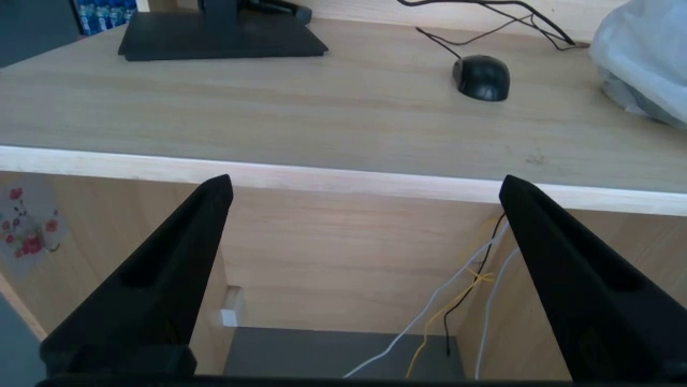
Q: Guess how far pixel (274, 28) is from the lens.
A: 428 millimetres
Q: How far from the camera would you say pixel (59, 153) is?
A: 204 millimetres
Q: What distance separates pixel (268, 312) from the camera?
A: 1076 millimetres
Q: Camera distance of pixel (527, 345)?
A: 774 millimetres
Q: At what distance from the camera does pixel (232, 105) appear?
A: 268 millimetres
